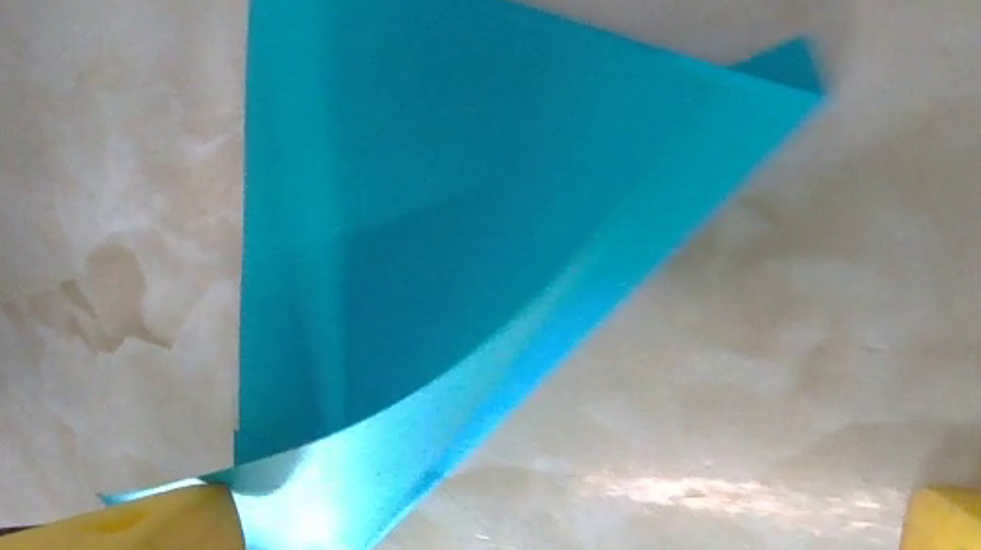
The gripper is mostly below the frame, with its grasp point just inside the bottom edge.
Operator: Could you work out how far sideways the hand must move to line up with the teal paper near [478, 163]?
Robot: Left by 0.6 inches.
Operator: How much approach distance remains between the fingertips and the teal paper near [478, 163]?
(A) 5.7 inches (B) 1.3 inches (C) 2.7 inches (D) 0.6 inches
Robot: (B) 1.3 inches
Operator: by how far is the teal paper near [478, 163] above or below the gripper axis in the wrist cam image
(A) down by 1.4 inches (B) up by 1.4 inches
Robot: (B) up by 1.4 inches
